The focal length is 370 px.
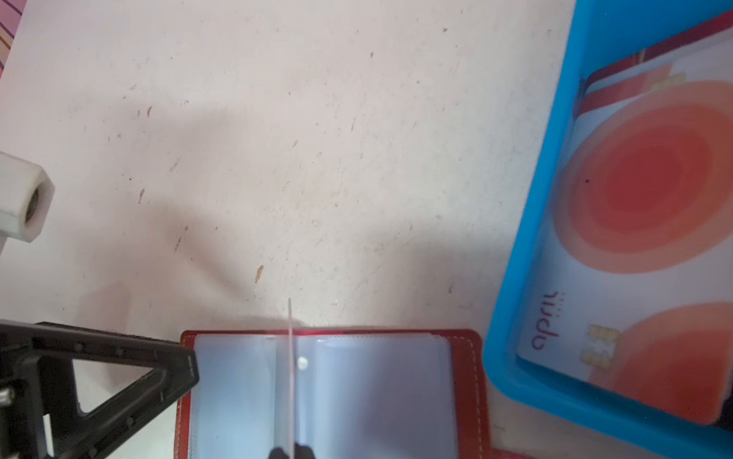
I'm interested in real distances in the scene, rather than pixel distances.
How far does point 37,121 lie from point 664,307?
46.7cm

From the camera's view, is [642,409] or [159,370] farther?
[159,370]

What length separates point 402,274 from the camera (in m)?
0.17

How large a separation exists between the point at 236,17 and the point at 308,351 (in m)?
0.21

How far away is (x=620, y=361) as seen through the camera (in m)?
0.12

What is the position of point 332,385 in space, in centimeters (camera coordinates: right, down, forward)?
(-1.6, 6.7, 16.5)

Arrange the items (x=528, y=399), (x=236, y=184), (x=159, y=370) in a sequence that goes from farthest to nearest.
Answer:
(x=236, y=184)
(x=159, y=370)
(x=528, y=399)

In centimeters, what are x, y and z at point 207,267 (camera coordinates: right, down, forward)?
(-9.7, 2.1, 20.9)

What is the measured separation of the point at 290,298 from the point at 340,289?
2.8 centimetres

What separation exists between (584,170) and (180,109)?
23.6cm

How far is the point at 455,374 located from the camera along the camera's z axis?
156 millimetres

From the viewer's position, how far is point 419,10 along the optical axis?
20.4 cm

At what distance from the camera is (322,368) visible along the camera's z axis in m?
0.17

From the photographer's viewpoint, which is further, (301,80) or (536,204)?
(301,80)

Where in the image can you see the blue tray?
(534, 269)

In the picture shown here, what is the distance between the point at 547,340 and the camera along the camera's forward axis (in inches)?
5.37

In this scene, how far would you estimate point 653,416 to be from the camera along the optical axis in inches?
4.44

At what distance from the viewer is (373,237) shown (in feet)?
0.60
